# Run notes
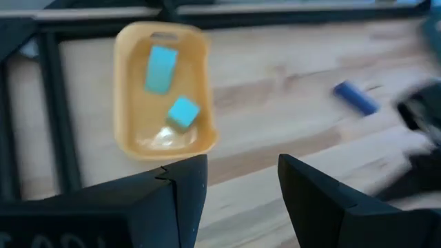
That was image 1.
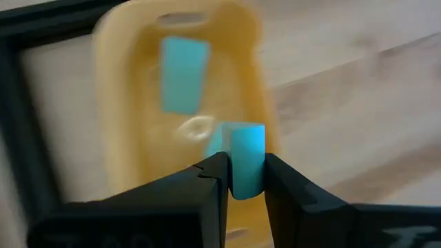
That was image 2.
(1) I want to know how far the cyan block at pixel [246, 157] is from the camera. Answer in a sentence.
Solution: That's 9.3 cm.
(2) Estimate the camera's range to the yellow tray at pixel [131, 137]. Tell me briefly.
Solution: 15.1 cm or so.
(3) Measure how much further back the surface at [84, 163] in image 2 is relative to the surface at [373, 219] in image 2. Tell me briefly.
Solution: Looks like 13.2 cm.
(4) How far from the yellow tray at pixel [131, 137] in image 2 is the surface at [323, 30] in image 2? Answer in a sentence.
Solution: That's roughly 20.7 cm.
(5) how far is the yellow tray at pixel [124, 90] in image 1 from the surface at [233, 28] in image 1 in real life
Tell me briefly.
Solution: approx 20.4 cm
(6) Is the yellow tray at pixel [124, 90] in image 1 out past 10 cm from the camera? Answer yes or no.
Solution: yes
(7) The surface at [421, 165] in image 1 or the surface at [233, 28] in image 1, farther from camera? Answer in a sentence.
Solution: It's the surface at [233, 28] in image 1.
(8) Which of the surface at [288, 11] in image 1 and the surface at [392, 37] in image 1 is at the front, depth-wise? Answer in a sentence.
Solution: The closer one is the surface at [288, 11] in image 1.
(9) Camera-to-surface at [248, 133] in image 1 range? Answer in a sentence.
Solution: It's about 32.0 cm away.
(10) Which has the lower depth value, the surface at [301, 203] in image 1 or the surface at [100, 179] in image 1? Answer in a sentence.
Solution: It's the surface at [301, 203] in image 1.
